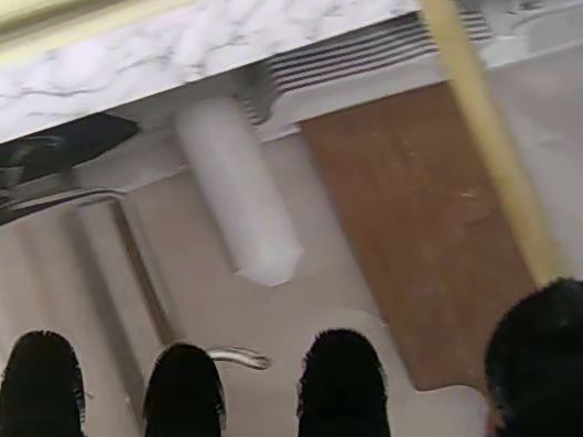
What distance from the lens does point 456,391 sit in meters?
0.50

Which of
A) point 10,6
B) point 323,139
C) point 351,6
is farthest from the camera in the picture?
point 323,139

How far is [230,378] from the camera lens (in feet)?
1.45

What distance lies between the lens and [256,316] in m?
0.46

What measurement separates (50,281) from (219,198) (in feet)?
0.48

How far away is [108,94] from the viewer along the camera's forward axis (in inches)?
16.22

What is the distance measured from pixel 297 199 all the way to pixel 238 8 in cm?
16.7

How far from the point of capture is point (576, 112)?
0.61 metres

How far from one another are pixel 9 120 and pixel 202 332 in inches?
8.11

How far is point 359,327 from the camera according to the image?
19.08 inches

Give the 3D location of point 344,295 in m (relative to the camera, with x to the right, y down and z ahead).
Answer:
(0.039, 0.061, 0.488)

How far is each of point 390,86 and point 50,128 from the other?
289mm

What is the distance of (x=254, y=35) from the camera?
0.43m

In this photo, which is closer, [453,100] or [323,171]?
[323,171]

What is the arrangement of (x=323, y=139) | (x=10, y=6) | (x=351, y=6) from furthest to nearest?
(x=323, y=139), (x=351, y=6), (x=10, y=6)

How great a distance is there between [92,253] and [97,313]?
0.05 m

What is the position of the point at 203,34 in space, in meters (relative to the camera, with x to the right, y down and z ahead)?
(-0.059, -0.119, 0.395)

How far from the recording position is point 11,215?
0.44 m

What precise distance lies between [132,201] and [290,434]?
21.4 centimetres

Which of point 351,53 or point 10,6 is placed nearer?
point 10,6

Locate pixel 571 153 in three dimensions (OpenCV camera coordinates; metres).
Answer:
(0.244, -0.056, 0.599)

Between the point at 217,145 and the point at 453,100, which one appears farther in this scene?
the point at 453,100

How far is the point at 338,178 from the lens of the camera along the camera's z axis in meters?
0.51
